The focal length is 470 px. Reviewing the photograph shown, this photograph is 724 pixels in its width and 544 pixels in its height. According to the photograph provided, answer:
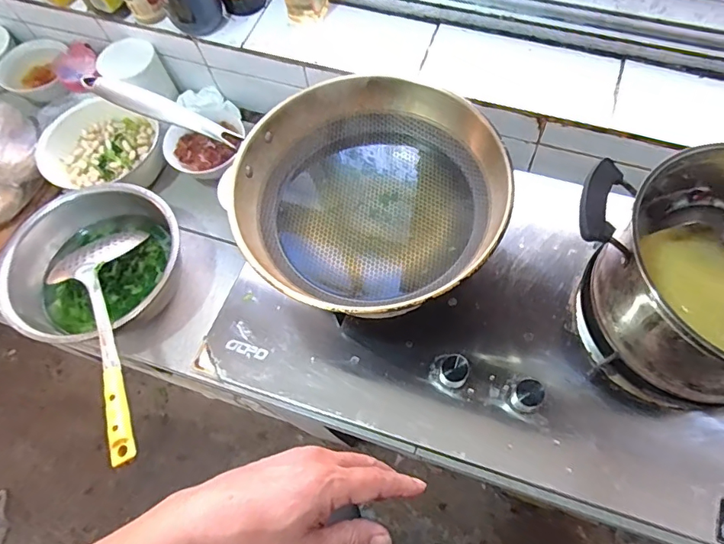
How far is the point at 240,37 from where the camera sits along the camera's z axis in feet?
2.645

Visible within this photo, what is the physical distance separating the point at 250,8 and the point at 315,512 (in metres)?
0.774

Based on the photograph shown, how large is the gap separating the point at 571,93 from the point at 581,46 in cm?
8.9

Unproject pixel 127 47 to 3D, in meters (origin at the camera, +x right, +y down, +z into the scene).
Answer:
(-0.396, -0.381, 0.840)

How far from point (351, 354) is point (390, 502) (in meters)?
0.907

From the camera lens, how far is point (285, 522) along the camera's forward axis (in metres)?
0.305

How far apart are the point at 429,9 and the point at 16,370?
63.48 inches

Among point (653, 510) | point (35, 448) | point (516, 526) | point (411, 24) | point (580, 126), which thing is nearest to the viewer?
point (653, 510)

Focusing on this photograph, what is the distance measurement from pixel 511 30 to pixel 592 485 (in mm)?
659

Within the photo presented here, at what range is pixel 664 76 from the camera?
0.662 metres

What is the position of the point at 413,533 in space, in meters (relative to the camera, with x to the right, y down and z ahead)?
(0.146, 0.718, 1.279)

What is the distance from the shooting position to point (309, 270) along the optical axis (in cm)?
58.5

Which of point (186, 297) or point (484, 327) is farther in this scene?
point (186, 297)

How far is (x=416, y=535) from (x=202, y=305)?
36.46 inches

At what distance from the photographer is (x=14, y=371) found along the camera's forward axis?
1.569 metres

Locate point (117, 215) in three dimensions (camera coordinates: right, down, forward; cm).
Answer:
(-40.4, -9.4, 82.7)

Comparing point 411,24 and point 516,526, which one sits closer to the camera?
point 411,24

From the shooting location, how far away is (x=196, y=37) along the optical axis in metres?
0.787

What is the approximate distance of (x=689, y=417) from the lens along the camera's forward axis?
0.527 meters

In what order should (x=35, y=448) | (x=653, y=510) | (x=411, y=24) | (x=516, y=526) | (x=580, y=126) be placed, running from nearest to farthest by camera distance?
1. (x=653, y=510)
2. (x=580, y=126)
3. (x=411, y=24)
4. (x=516, y=526)
5. (x=35, y=448)

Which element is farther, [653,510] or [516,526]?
[516,526]

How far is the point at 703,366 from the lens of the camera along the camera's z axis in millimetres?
407

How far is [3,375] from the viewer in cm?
156.8
